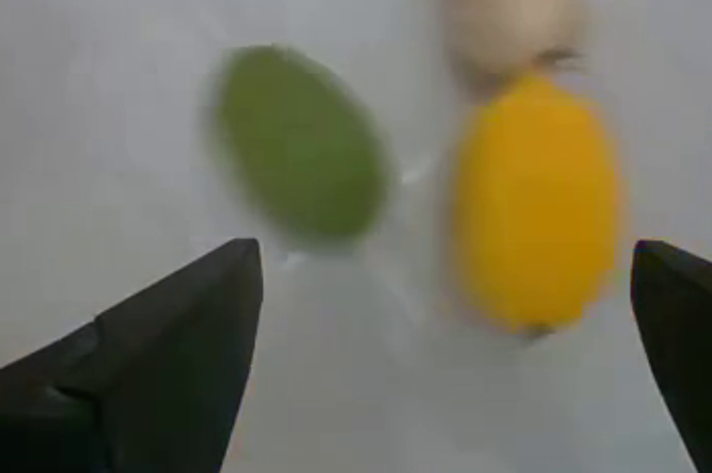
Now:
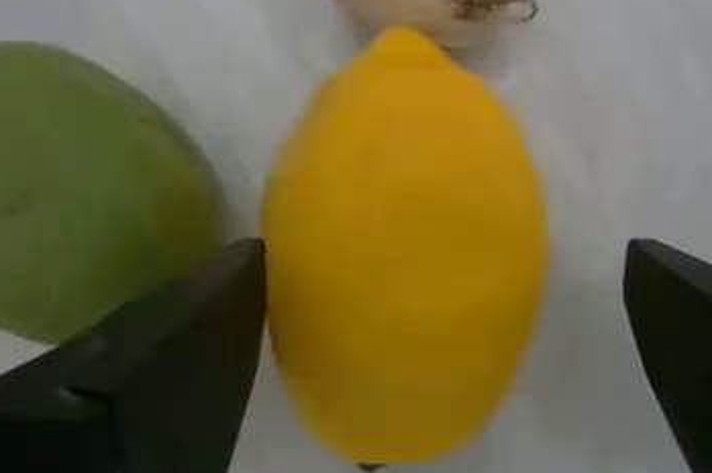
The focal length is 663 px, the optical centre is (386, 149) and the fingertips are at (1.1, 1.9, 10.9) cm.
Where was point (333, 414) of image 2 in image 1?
[497, 296]
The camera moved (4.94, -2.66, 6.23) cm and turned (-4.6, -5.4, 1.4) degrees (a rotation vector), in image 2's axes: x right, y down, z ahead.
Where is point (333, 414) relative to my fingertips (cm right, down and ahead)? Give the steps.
In image 1: (497, 296)
Lens distortion: small
With the camera's turn undone = (497, 296) rotated by (4.6, 5.4, -1.4) degrees = (563, 240)
Shift in x = 563 − 333 = 230 px
Pixels from centre = 563 − 386 = 177 px
Depth = (focal length × move right − pixels from centre × move ahead) ÷ shift = (663 × 4.94 − 177 × 6.23) ÷ 230 = (3275.22 − 1102.71) ÷ 230 = 2172.51 ÷ 230 = 9.4 cm
Right of the camera = (x − centre x) × depth ÷ focal length = (333 − 386) × 9.4 ÷ 663 = -0.8 cm
Down from the camera = (y − centre y) × depth ÷ focal length = (414 − 149) × 9.4 ÷ 663 = 3.8 cm
From the fingertips = (right, down, depth) − fingertips = (-0.8, 3.8, 9.4) − (1.1, 1.9, 10.9) = (-1.9, 1.9, -1.5) cm
Would closing now pinch that exact spot? maybe
